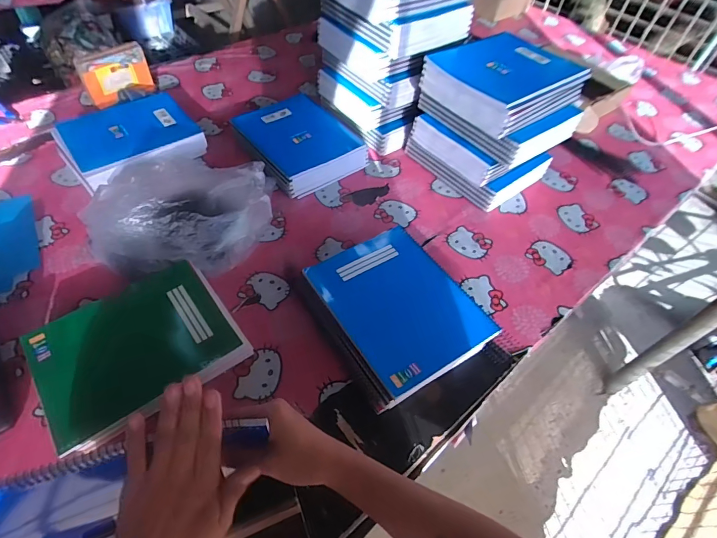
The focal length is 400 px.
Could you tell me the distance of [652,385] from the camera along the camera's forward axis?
5.483 feet

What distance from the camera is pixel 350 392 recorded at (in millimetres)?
595

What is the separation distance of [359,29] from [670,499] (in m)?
1.739

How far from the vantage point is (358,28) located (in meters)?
0.805

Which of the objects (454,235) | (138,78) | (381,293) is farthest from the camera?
(138,78)

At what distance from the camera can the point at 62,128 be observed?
846 millimetres

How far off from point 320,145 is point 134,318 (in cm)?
52.6

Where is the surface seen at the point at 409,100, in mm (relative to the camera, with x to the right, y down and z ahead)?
(113, -382, 917)

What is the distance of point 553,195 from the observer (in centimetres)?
94.3

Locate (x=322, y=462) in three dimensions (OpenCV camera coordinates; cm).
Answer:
(-3.4, 18.2, 37.6)

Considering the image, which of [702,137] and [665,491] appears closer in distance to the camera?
[702,137]

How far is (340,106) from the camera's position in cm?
97.9

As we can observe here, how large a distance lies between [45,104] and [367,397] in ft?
3.659

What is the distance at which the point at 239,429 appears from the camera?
0.363 meters

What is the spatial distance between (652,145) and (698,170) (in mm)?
127

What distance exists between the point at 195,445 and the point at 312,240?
0.492 meters

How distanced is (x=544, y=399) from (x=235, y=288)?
1384 mm

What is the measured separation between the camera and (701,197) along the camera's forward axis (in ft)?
5.378

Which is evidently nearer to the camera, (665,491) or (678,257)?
(665,491)

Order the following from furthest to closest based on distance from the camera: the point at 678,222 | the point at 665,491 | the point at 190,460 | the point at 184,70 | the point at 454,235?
the point at 678,222
the point at 665,491
the point at 184,70
the point at 454,235
the point at 190,460

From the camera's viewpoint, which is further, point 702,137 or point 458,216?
point 702,137

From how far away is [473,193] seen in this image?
34.15 inches

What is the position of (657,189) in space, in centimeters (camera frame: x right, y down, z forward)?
(73.4, -19.5, 101.3)
